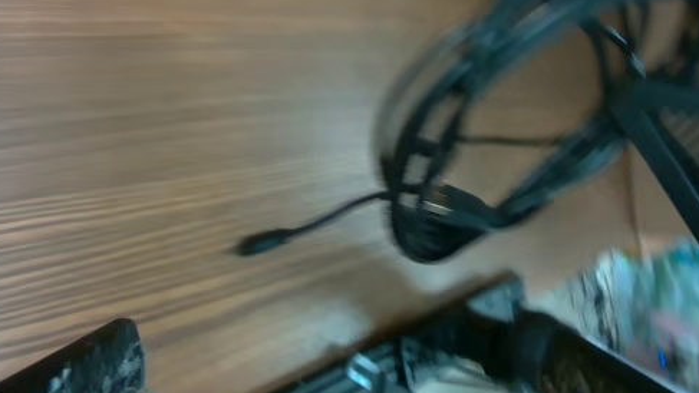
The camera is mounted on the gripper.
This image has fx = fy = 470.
is the surface at 238,211 behind the surface at 495,300 depth-wise
[A] Yes
[B] No
B
Which is farther from the spot the photo was taken from, the surface at 247,126 or the surface at 689,336?
[A] the surface at 689,336
[B] the surface at 247,126
A
As seen in the photo, which lies farther from the camera: the surface at 12,102 or the surface at 293,40?
[A] the surface at 293,40
[B] the surface at 12,102
A
Please report the distance between the lens and the surface at 359,322.
[A] 53 cm
[B] 26 cm
A
Find the real distance, not the image one, between the surface at 359,322 and the surface at 293,40.
[A] 50 cm
[B] 20 cm
[C] 31 cm
C
